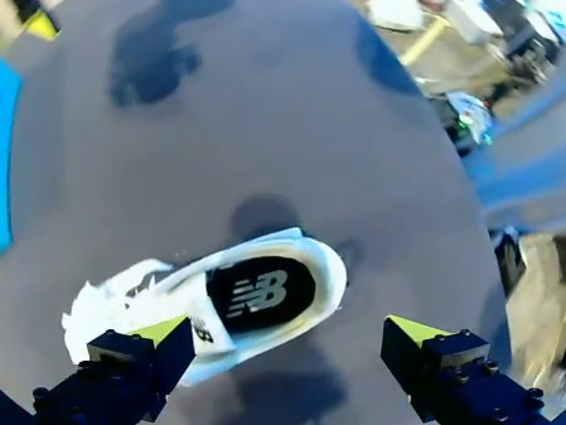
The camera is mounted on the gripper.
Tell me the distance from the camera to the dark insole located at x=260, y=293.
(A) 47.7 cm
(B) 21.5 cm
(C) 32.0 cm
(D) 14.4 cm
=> B
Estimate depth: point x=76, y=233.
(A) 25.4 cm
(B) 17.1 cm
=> A
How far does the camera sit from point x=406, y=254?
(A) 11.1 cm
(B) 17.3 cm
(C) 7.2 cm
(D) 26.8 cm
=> D
